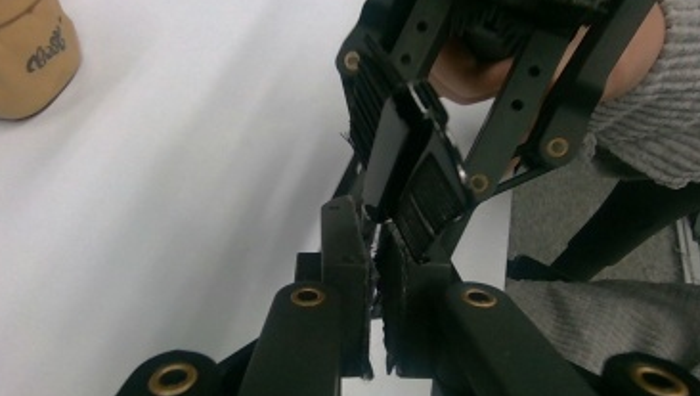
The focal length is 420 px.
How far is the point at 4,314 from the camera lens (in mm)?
189

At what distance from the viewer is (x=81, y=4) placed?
29.8cm

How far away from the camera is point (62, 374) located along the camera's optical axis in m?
0.182

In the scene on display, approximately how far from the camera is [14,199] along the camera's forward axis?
0.217 m

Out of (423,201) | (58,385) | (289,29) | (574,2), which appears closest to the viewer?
(423,201)

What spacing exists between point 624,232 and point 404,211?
432mm

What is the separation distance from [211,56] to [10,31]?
11.9 centimetres

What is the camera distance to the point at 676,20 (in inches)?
7.11

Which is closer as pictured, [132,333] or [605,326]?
[132,333]

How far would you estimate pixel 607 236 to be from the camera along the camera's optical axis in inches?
17.51

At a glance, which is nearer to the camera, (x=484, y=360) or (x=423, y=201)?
(x=484, y=360)

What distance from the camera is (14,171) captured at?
0.737 ft

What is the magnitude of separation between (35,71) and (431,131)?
25.6 cm

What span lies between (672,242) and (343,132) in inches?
42.63

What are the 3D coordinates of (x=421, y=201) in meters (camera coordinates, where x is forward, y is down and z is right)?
(0.080, 0.001, 0.014)

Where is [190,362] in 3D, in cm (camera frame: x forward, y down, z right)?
(5.9, 2.4, -2.3)

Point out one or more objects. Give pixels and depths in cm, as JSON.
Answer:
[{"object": "small tan cup", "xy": [6, 56], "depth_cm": 21.0}]

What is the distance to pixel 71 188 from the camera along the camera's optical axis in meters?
0.226
